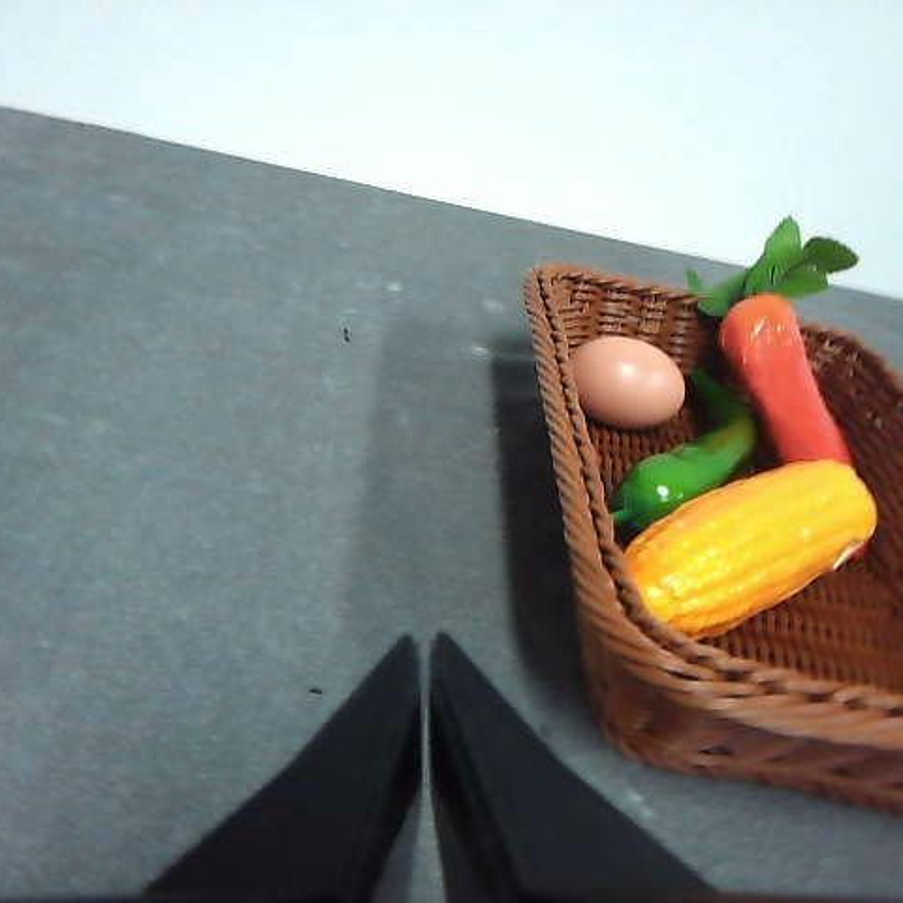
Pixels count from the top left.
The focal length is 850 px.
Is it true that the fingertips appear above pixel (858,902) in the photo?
yes

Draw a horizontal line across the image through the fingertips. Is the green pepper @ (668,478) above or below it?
above

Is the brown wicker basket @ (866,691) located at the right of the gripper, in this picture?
yes

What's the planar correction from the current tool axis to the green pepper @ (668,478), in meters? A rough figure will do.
right 0.10 meters and down 0.06 meters

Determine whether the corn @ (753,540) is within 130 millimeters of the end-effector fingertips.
no

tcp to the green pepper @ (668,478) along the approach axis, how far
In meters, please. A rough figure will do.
about 0.21 meters

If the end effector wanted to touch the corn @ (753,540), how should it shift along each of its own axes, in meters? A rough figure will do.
right 0.11 meters, down 0.06 meters and forward 0.16 meters

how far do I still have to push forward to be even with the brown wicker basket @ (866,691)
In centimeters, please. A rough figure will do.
about 8 centimeters

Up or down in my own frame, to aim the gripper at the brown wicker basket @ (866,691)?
down

